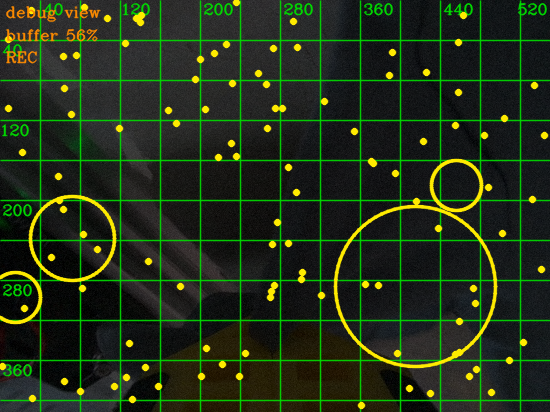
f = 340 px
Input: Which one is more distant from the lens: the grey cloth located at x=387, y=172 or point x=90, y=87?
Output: It's the grey cloth located at x=387, y=172.
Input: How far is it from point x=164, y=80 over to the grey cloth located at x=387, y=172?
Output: That's roughly 10.7 centimetres.
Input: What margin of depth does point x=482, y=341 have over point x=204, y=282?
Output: Something like 7.3 centimetres.
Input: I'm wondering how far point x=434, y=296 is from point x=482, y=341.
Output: Straight line: 10.2 centimetres.
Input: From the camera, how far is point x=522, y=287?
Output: Depth: 22.7 centimetres.
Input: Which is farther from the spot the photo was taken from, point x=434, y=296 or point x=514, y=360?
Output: Point x=514, y=360 is the farther one.
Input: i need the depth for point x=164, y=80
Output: 13.4 centimetres from the camera.
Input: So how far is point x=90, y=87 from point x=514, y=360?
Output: Somewhere around 35.0 centimetres.
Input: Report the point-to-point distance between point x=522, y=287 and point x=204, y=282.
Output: About 21.2 centimetres.
